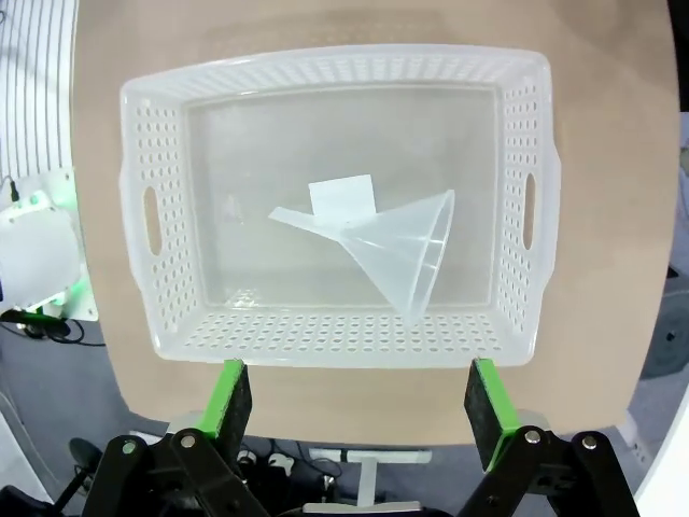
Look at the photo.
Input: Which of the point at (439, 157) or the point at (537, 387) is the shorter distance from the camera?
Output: The point at (439, 157)
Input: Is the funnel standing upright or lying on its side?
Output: The funnel is lying on its side.
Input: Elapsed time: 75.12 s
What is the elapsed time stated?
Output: 75.12 s
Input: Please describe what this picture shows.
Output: A view from above shows a white perforated plastic basket on a light brown table, holding a translucent funnel and a small white rectangular item, with two black and green gripper fingers at the lower edge.
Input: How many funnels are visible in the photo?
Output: There is one funnel.
